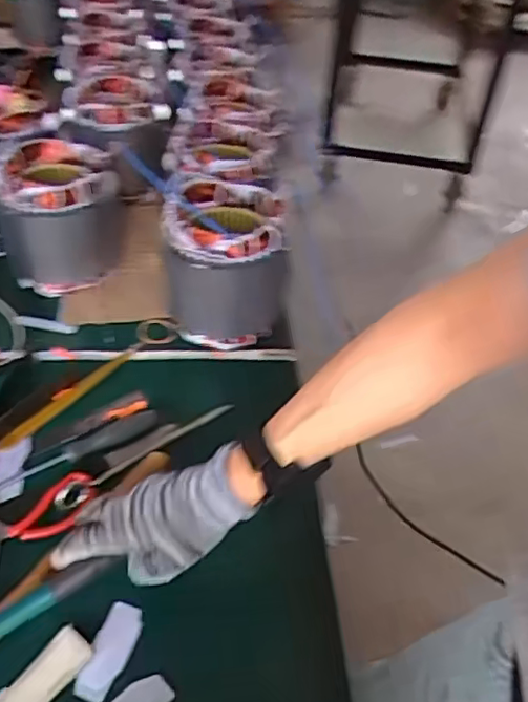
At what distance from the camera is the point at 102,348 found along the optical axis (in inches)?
30.80

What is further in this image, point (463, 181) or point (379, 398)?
point (463, 181)

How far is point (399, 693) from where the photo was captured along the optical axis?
1.700 feet

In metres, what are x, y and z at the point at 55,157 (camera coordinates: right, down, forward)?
(-0.276, -0.255, 0.832)

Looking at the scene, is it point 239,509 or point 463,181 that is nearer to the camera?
point 239,509

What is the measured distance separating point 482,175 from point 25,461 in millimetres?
2478

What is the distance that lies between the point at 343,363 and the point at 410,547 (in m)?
0.685

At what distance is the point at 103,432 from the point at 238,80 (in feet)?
2.262

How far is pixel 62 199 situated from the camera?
2.496ft

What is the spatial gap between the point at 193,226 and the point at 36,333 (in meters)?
0.246

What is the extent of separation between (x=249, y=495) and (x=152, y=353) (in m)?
0.350

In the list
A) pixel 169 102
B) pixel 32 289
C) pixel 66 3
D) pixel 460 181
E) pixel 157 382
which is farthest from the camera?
pixel 460 181

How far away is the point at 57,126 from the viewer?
94.8 centimetres

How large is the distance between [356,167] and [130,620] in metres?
1.947

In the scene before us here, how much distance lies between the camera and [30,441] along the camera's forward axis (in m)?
0.682

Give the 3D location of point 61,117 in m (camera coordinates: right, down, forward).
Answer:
(-0.303, -0.350, 0.942)

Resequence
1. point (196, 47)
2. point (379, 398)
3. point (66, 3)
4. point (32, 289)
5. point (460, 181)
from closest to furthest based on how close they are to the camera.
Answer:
point (379, 398) → point (32, 289) → point (196, 47) → point (66, 3) → point (460, 181)

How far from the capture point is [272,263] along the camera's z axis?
0.729m

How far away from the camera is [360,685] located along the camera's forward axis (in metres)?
0.620

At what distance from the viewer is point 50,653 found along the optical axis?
511 mm

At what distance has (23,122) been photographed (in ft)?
3.169

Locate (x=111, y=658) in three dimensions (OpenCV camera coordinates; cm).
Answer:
(-12.7, 25.7, 53.4)

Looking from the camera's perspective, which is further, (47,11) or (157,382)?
(47,11)
